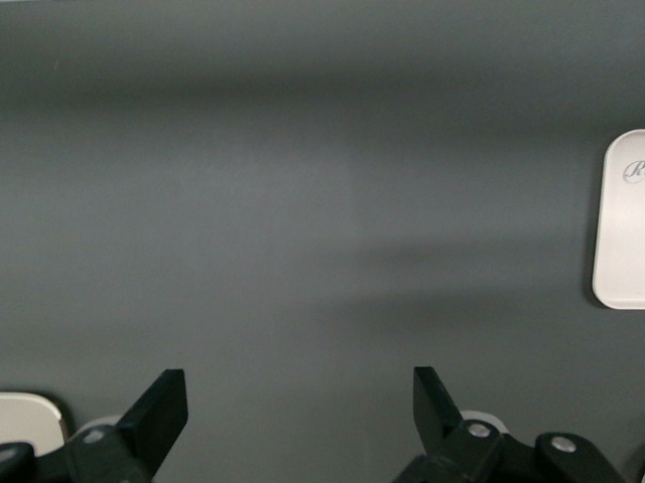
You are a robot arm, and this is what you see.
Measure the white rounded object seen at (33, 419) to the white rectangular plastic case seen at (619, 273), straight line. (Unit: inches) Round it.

30

